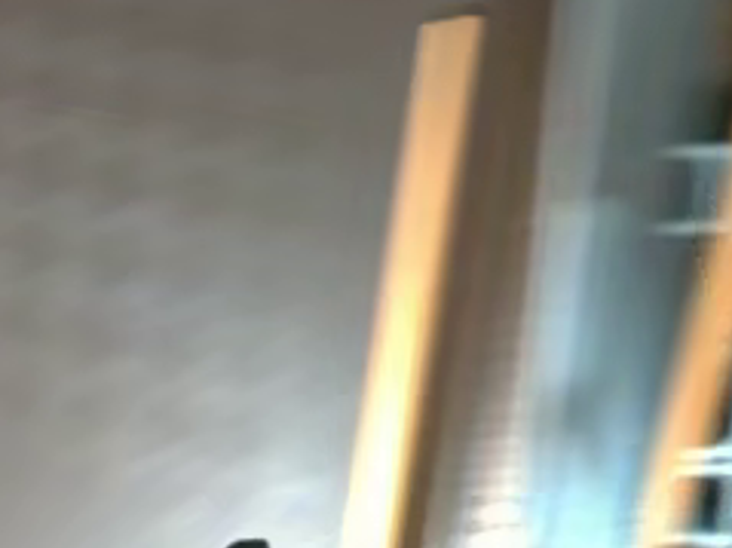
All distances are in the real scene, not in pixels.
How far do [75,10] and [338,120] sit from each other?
0.204 ft

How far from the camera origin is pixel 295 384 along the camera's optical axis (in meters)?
0.23

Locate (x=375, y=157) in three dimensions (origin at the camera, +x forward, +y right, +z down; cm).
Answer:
(21.9, 0.3, -2.5)

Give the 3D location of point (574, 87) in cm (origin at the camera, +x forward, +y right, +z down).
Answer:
(20.2, 4.4, -3.9)

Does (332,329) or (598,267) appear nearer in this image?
(598,267)

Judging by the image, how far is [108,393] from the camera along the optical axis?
23.7 cm

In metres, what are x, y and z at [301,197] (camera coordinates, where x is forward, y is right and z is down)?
(0.223, -0.013, -0.017)

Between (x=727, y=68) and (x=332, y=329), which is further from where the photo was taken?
(x=332, y=329)

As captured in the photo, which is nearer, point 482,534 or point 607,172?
point 607,172

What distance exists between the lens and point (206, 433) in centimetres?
23.4

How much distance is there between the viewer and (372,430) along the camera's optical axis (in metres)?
0.23

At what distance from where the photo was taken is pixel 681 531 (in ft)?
0.68

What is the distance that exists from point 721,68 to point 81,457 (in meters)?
0.17

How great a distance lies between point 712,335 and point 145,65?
13.4 cm

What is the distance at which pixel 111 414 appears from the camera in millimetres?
238

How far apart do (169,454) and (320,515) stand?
3.7 cm

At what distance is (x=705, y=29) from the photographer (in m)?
0.20

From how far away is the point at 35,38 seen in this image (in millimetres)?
229

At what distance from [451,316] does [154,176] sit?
73 mm

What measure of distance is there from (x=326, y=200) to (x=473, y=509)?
0.251ft

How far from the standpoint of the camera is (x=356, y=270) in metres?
0.22
